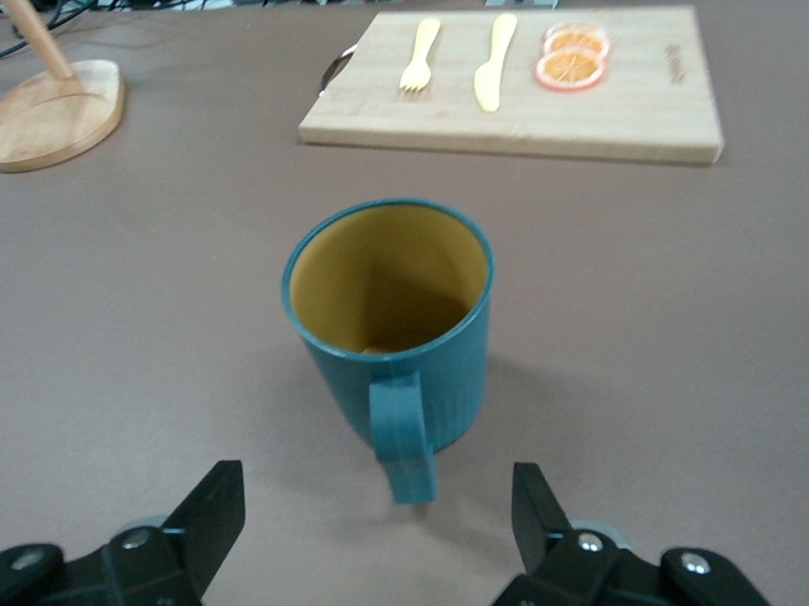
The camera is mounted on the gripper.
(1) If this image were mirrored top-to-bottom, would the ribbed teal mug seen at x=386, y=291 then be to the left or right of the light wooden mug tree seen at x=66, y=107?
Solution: right
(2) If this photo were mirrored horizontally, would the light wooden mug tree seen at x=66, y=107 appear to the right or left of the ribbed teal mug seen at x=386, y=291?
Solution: right
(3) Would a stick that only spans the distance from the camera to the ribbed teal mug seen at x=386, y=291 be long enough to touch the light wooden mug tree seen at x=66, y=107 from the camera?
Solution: no
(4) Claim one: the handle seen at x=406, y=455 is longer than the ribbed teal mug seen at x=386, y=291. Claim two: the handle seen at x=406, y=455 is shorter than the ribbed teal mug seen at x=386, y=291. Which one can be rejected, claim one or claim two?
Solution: claim one
